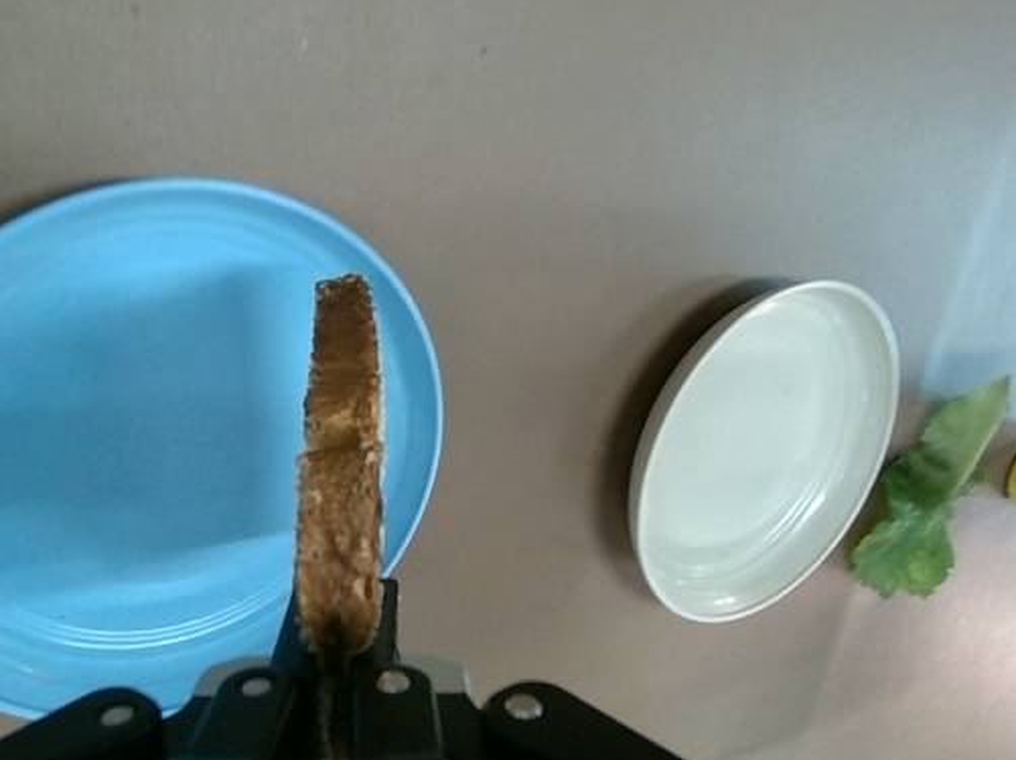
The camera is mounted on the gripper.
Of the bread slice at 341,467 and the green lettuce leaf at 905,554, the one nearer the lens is the bread slice.
